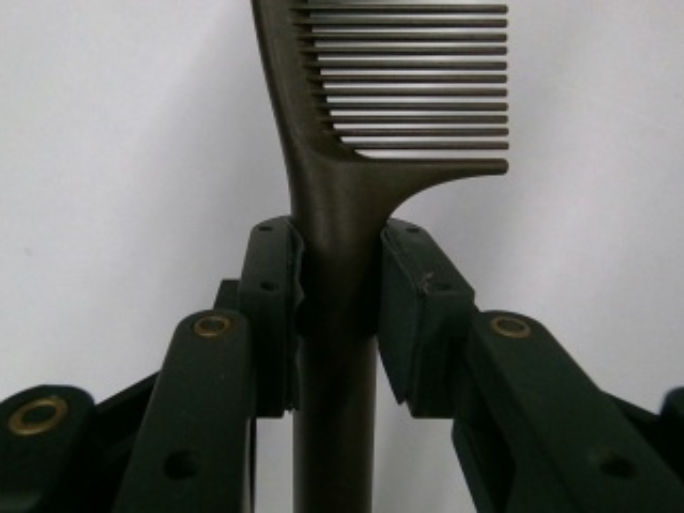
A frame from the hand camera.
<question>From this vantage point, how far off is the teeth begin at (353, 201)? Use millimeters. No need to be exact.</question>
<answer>93 millimetres.</answer>
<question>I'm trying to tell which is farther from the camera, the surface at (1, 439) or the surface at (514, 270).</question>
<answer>The surface at (514, 270).</answer>
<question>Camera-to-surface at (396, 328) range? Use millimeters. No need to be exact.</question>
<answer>89 millimetres.</answer>
